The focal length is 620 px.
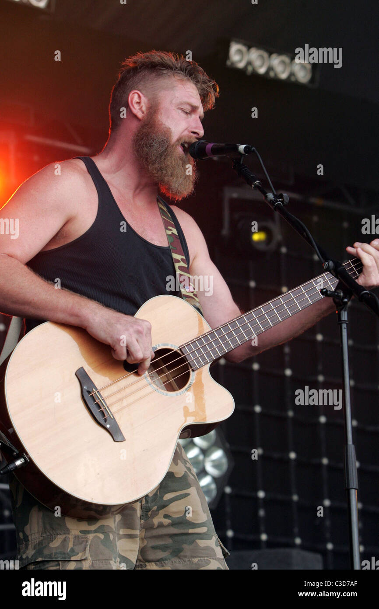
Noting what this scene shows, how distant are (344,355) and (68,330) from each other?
983 mm

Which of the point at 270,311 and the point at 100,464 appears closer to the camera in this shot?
the point at 100,464

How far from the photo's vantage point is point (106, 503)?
80.0 inches

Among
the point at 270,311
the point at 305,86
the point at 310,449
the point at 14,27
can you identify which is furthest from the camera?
the point at 310,449

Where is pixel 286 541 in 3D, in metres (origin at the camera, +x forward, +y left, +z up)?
(5.78, -0.90, -2.20)

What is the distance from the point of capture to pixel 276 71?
484 centimetres

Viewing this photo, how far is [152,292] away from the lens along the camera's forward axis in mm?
2633

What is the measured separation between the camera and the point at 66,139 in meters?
5.13

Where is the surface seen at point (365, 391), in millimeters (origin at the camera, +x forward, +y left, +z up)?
(6590, -1864, -924)

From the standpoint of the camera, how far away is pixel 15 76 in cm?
446

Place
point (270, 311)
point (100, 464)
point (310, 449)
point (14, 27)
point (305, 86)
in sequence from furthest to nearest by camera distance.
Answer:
1. point (310, 449)
2. point (305, 86)
3. point (14, 27)
4. point (270, 311)
5. point (100, 464)

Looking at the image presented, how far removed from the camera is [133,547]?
2326 mm

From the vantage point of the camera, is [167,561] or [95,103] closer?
[167,561]

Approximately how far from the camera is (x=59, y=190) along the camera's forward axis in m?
2.47

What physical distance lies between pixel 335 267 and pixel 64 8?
2.99m

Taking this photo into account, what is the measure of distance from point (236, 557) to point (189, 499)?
101 inches

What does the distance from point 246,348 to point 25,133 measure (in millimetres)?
3034

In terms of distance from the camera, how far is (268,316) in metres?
2.71

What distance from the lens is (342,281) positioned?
7.59ft

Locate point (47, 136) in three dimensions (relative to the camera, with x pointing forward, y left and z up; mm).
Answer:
(5039, 1145, 1361)

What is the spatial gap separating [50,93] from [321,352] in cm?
363

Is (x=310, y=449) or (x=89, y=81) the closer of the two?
(x=89, y=81)

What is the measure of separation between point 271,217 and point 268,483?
2510 millimetres
